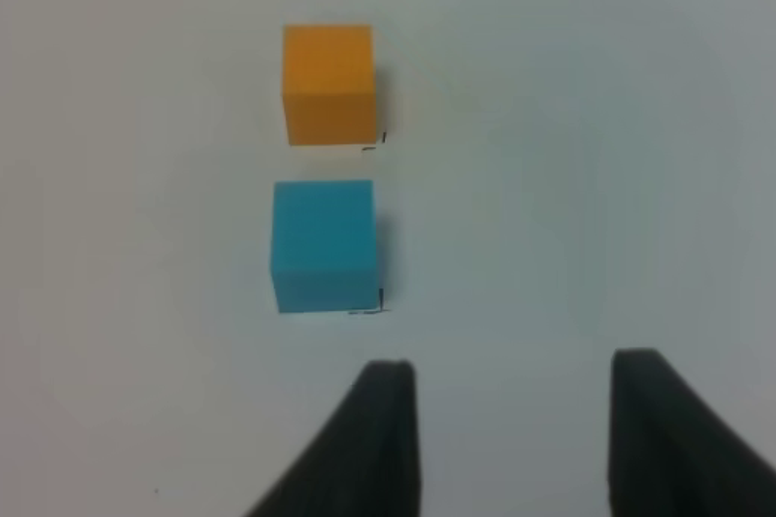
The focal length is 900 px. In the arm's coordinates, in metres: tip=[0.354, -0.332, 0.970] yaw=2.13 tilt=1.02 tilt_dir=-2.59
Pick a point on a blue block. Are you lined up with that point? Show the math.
Blue block: at (322, 244)
Where the gripper would land if lowered vertically: below the image
Gap right in the image ≈ -0.057 m
Gap up in the image ≈ 0.141 m
Image right, in the arm's axes = (cos(yaw), sin(yaw)) = (cos(2.13), sin(2.13)) = (-0.531, 0.848)
Image up, in the arm's axes = (-sin(yaw), cos(yaw)) = (-0.848, -0.531)
Move = gap right × image right + gap up × image up = -0.057 × (-0.531, 0.848) + 0.141 × (-0.848, -0.531) = (-0.089, -0.123) m
Goal = tip + move = (0.354, -0.332) + (-0.089, -0.123) = (0.265, -0.455) m
Distance to move = √((-0.089)² + (-0.123)²) = 0.152 m
Lined up (within 0.02 m)? 0.152 ≥ 0.02, so no
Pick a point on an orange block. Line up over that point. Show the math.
Orange block: at (328, 83)
Where the gripper would land if lowered vertically: below the image
Gap right in the image ≈ -0.062 m
Gap up in the image ≈ 0.220 m
Image right, in the arm's axes = (cos(yaw), sin(yaw)) = (cos(2.13), sin(2.13)) = (-0.531, 0.848)
Image up, in the arm's axes = (-sin(yaw), cos(yaw)) = (-0.848, -0.531)
Move = gap right × image right + gap up × image up = -0.062 × (-0.531, 0.848) + 0.220 × (-0.848, -0.531) = (-0.154, -0.169) m
Goal = tip + move = (0.354, -0.332) + (-0.154, -0.169) = (0.200, -0.501) m
Distance to move = √((-0.154)² + (-0.169)²) = 0.229 m
Lined up to begin with (within 0.02 m)? 0.229 ≥ 0.02, so no
